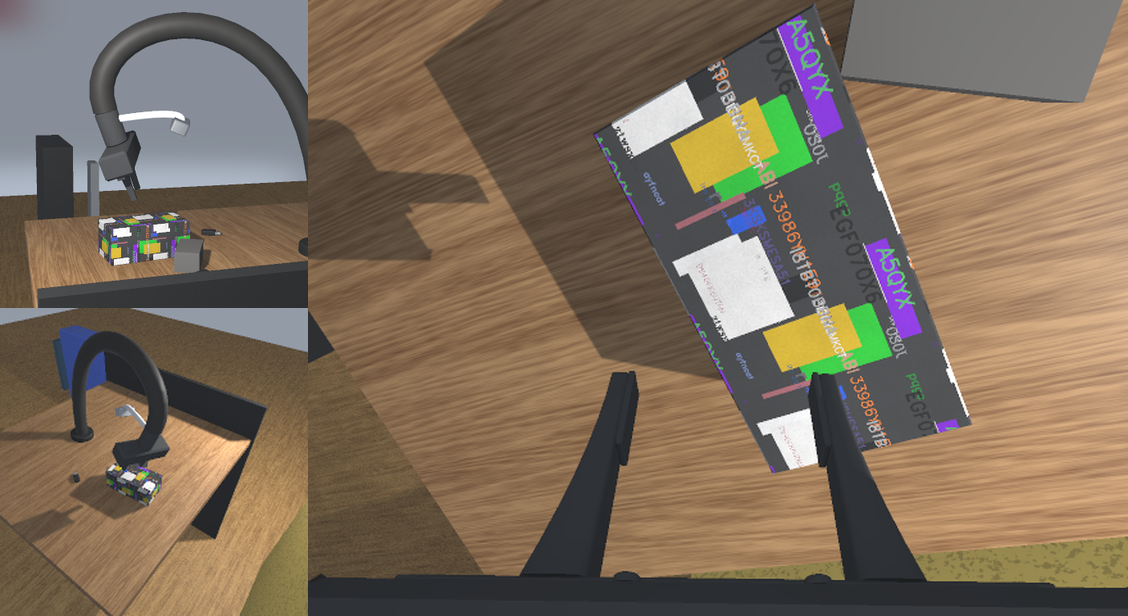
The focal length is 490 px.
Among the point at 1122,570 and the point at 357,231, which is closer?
the point at 357,231

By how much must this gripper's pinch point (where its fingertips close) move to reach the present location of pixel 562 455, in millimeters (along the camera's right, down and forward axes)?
(-106, 76, 181)

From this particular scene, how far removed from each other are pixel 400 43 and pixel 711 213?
195mm

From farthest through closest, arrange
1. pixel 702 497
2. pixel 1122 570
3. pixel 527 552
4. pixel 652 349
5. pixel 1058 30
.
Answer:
pixel 1122 570 → pixel 527 552 → pixel 702 497 → pixel 652 349 → pixel 1058 30

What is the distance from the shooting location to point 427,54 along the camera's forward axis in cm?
24.1

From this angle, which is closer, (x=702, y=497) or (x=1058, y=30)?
(x=1058, y=30)

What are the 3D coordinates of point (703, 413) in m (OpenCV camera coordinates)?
(-0.009, 0.063, 0.291)

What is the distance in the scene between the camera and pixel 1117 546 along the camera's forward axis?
558 millimetres

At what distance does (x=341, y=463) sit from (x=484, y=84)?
6.159 feet

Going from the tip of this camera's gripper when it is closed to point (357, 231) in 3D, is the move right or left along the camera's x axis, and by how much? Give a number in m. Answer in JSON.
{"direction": "left", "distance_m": 0.217}

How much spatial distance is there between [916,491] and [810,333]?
0.158 m

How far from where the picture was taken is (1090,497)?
0.855 feet

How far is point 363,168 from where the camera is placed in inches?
10.78

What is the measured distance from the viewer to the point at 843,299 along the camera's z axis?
0.176 meters

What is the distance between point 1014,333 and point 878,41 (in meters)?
0.151

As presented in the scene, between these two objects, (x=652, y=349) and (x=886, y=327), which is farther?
(x=652, y=349)

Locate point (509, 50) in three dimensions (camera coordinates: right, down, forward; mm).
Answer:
(-100, -123, 233)

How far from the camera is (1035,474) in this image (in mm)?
262

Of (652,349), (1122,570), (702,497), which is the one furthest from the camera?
(1122,570)

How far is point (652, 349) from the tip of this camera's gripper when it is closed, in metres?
0.141

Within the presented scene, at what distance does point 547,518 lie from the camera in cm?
35.5

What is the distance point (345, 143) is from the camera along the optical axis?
0.270 metres

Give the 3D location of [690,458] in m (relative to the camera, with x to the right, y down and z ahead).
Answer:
(-0.017, 0.095, 0.307)

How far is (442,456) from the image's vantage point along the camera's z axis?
353 mm

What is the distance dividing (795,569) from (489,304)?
0.586 metres

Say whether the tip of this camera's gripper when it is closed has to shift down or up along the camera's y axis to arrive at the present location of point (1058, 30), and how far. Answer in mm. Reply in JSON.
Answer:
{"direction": "up", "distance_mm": 113}

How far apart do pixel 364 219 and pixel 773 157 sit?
25.8 centimetres
